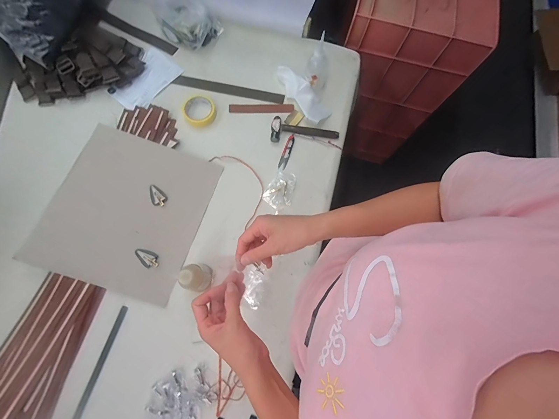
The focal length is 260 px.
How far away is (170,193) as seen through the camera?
0.702 m

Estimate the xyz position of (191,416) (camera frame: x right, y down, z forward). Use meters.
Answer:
(-0.192, 0.451, 0.557)

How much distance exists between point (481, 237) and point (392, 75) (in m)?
0.958

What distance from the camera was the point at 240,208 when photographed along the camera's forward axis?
2.333 feet

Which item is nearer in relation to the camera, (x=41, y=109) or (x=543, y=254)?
(x=543, y=254)

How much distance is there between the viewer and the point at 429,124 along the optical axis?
1919mm

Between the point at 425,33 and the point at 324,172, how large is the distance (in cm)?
54.4

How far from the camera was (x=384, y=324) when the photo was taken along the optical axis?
0.222 m

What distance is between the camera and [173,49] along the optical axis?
832 millimetres

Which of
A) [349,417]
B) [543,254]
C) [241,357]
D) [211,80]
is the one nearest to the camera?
[543,254]

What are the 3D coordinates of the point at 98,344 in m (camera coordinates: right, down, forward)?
(-0.428, 0.319, 0.605)

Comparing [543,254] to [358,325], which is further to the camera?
[358,325]

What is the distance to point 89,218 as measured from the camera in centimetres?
63.9

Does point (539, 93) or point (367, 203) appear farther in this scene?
point (539, 93)

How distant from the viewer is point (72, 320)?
621 millimetres

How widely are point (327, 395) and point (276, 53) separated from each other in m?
0.887

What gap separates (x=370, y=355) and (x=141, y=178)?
692 mm

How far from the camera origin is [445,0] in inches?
32.40

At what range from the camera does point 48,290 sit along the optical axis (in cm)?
61.5

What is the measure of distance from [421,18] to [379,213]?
0.782 meters

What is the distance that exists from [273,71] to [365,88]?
0.441m

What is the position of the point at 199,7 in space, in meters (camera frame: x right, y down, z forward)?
(-0.221, -0.560, 0.710)

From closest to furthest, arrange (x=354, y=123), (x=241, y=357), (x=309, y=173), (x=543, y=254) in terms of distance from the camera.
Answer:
(x=543, y=254) → (x=241, y=357) → (x=309, y=173) → (x=354, y=123)
